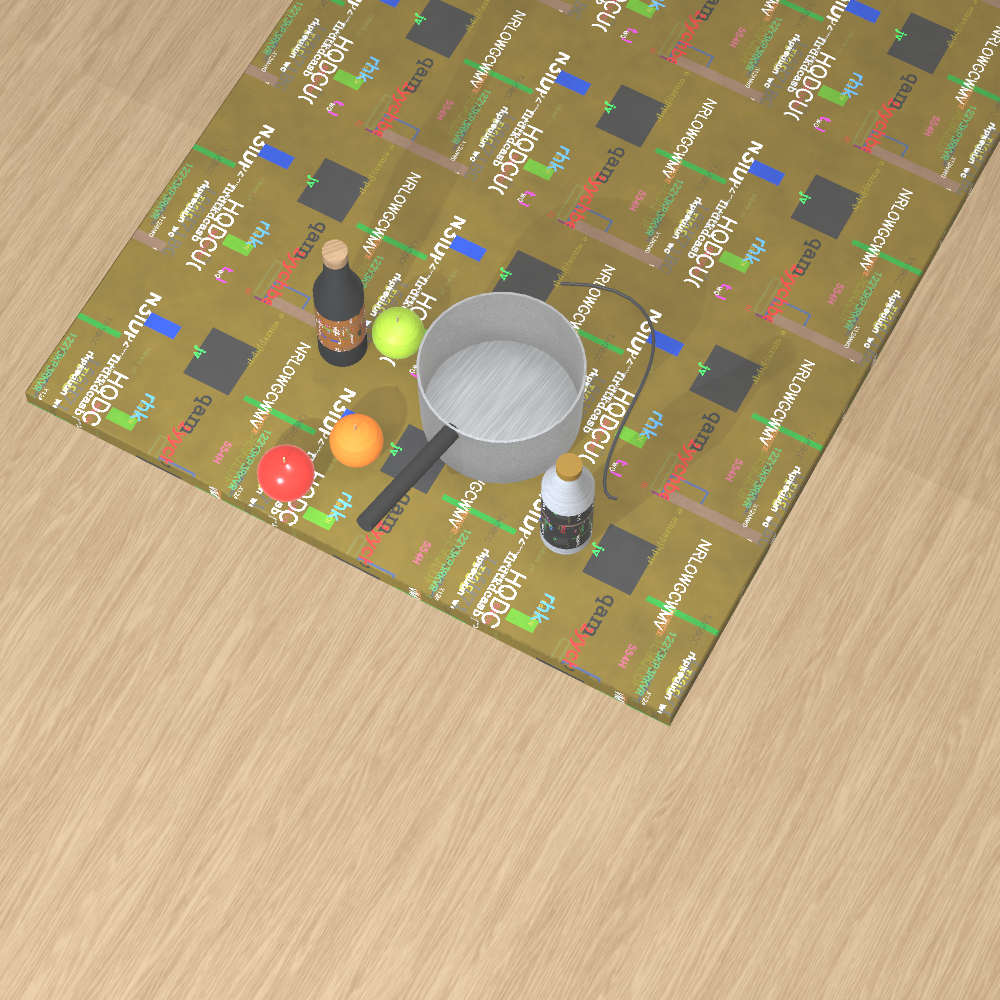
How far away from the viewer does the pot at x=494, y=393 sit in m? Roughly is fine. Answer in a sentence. It's roughly 4.0 m from the lens.
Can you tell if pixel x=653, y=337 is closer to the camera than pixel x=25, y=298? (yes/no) Yes.
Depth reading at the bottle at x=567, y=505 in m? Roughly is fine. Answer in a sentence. It's 3.8 m away.
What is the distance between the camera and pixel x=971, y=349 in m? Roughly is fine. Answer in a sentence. Its depth is about 5.0 m.
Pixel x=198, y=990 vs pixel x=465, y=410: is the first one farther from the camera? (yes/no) Yes.
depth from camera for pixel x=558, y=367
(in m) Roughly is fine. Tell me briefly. Roughly 4.0 m from the viewpoint.
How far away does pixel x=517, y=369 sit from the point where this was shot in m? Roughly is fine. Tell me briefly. Depth: 4.0 m.
